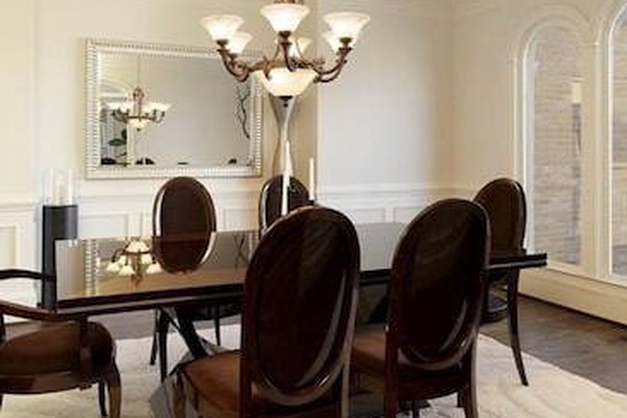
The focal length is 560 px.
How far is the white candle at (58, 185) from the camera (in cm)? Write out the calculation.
Endpoints: (57, 169), (59, 204)
True span ≈ 25.4 cm
Span in pixels = sqrt((59 - 57)^2 + (204 - 169)^2) = 35 px
Distance from the camera = focal length * true span / span in pixels = 560 * 25.4 / 35 = 406.4 cm
